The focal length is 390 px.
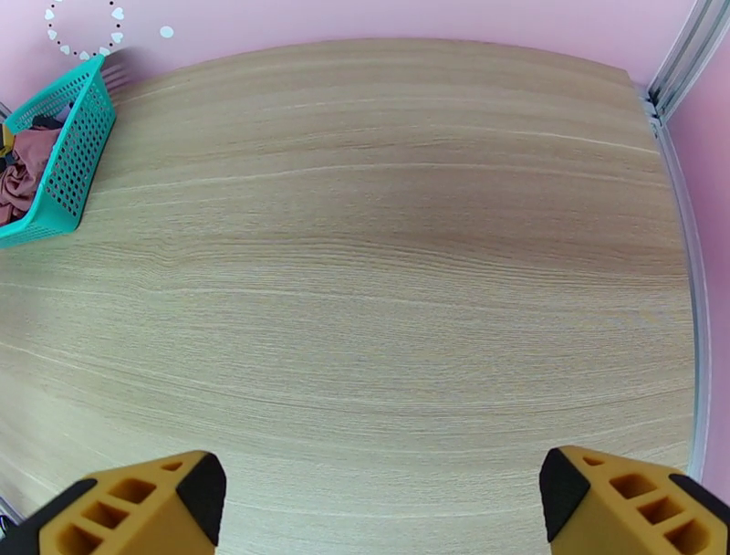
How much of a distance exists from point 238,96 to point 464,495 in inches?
18.58

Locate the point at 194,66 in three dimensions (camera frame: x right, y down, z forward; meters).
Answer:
(-0.256, -0.311, 0.422)

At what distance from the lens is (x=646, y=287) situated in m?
0.29

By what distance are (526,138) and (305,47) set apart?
291 millimetres

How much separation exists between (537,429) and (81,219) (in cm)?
55.8

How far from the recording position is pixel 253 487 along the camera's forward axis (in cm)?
27.9

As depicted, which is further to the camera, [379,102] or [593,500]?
[379,102]

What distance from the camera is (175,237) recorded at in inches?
13.69

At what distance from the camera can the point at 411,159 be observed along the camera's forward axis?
0.34 m

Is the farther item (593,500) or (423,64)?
(423,64)

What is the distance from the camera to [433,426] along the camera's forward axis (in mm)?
282

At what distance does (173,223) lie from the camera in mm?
352

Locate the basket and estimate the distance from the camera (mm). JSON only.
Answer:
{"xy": [68, 155], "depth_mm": 318}

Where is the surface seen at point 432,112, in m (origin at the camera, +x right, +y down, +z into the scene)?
(0.056, -0.177, 0.358)

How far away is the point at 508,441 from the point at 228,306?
0.26 m

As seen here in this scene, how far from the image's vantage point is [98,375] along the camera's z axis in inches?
12.46

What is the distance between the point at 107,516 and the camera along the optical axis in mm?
55

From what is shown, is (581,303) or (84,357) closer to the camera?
(581,303)
